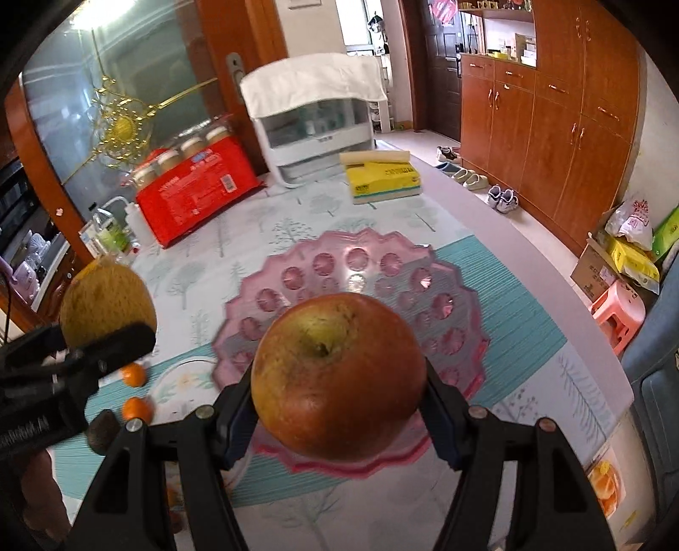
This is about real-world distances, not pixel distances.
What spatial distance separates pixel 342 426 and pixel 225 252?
0.469m

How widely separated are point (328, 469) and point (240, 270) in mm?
353

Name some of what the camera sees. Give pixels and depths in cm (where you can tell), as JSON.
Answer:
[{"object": "dark avocado", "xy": [102, 430]}, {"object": "red apple", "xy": [340, 377], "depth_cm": 7.2}, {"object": "pink scalloped dish", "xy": [458, 279], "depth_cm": 25.3}]

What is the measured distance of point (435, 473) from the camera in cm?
19.7

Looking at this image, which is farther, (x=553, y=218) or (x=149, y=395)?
(x=553, y=218)

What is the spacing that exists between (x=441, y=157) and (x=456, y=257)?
2.179 meters

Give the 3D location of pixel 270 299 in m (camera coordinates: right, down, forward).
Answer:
(-0.086, 0.009, 0.314)

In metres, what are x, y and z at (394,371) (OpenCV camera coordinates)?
(0.016, 0.023, 0.073)

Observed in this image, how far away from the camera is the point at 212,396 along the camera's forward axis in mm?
286

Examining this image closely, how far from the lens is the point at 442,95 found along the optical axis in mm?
2163

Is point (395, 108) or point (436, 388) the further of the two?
point (395, 108)

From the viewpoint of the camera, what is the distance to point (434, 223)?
416mm

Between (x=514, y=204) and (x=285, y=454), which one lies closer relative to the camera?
(x=285, y=454)

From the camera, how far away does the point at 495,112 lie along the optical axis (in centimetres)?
127.5

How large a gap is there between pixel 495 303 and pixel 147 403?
1.705 feet

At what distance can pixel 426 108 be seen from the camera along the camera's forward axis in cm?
253.2

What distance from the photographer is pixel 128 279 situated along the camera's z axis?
4.13 inches

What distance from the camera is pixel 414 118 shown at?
2.613 meters
